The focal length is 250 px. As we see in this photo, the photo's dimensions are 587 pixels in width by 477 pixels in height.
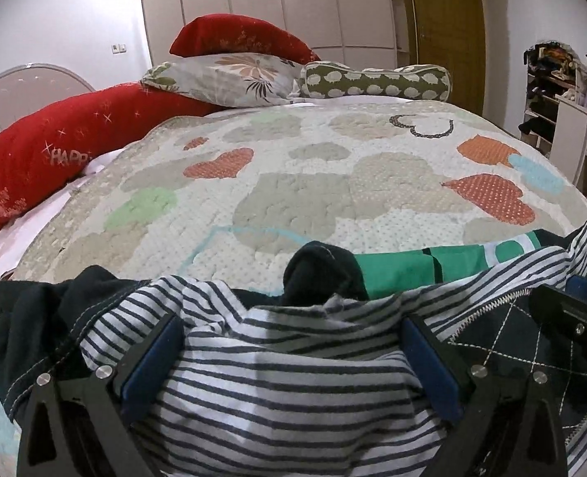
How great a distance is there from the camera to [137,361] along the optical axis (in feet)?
0.219

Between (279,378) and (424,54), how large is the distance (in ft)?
9.446

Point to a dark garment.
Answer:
[42,316]

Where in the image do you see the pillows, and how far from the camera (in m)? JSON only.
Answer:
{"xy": [228, 76], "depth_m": 0.528}

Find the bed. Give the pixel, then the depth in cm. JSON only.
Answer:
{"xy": [314, 196], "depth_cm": 20.3}

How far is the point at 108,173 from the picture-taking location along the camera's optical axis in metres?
0.346

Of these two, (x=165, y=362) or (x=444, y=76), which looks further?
(x=444, y=76)

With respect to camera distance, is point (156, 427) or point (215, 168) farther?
point (215, 168)

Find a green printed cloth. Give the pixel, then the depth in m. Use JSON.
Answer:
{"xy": [409, 264], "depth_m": 0.111}

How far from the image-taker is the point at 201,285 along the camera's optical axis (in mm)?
112

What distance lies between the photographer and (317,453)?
6.1cm

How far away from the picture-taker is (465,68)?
5.834ft

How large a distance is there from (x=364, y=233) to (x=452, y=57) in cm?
292.9

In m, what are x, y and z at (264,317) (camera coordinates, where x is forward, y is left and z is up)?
(0.090, 0.010, -0.029)

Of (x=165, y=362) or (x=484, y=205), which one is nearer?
(x=165, y=362)

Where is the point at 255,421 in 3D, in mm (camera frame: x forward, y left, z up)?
(66, 12, -59)

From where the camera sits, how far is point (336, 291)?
99mm

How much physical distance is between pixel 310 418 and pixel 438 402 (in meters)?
0.043

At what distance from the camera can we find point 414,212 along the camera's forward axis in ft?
0.571

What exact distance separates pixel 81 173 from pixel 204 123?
0.367 meters

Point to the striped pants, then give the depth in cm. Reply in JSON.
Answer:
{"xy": [277, 361], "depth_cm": 7.9}

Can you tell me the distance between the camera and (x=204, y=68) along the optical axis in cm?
51.9
